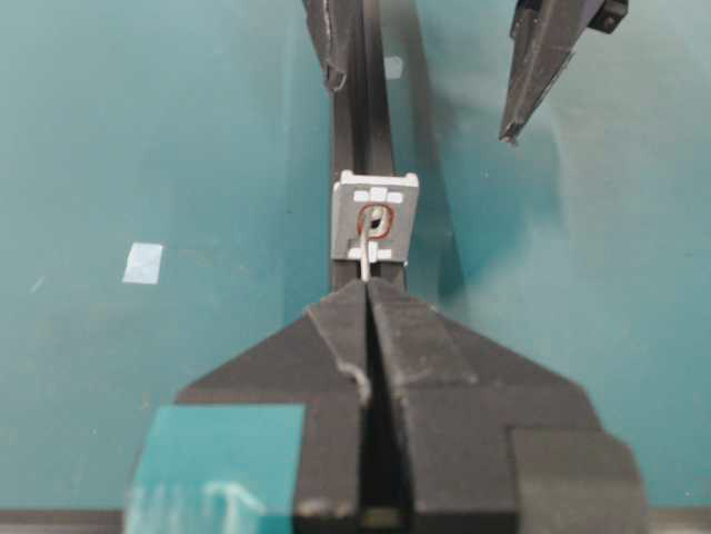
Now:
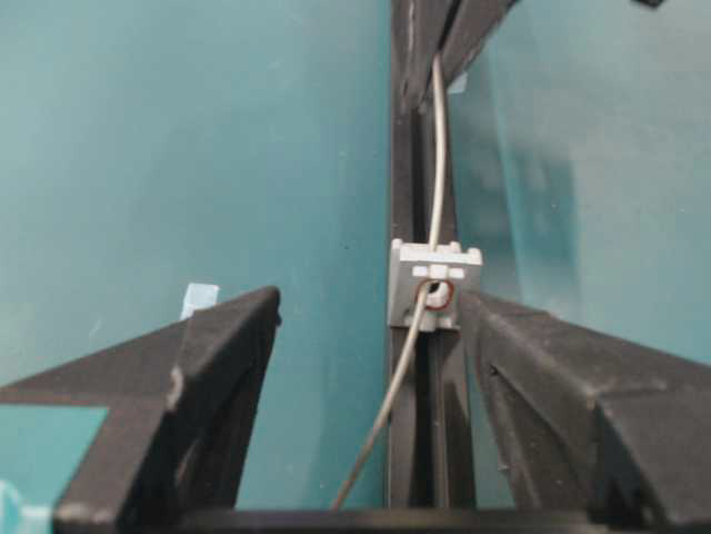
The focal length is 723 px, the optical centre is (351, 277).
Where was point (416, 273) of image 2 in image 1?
[357, 198]
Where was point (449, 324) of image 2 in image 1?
[389, 255]
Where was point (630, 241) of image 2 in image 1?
[560, 205]
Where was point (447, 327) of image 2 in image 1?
[387, 259]
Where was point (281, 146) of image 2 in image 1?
[224, 121]
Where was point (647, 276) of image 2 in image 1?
[577, 235]
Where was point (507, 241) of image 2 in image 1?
[444, 205]
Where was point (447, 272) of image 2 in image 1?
[386, 195]
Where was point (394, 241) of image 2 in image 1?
[336, 182]
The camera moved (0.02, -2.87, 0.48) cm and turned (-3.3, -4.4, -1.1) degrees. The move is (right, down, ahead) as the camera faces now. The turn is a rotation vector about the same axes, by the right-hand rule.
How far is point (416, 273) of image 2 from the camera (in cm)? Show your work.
Same point in image 1: (357, 198)
Lens distortion: small
Without the rotation = (357, 198) rotated by (3.3, 4.4, 1.1) degrees = (415, 156)
Disparity in y = 156 - 273 = -117 px
Pixels from centre = 156 - 277 = -121 px
Depth = (focal length * move down - pixels from centre * move ahead) / disparity = (723 * (-2.87) - (-121) * 0.48) / (-117) = (-2075.01 - (-58.08)) / (-117) = -2016.93 / (-117) = 17.2 cm
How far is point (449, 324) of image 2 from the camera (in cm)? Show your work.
Same point in image 1: (389, 255)
Lens distortion: small
Without the rotation = (389, 255) rotated by (3.3, 4.4, 1.1) degrees = (446, 214)
Disparity in y = 214 - 324 = -110 px
Pixels from centre = 214 - 277 = -63 px
Depth = (focal length * move down - pixels from centre * move ahead) / disparity = (723 * (-2.87) - (-63) * 0.48) / (-110) = (-2075.01 - (-30.24)) / (-110) = -2044.77 / (-110) = 18.6 cm
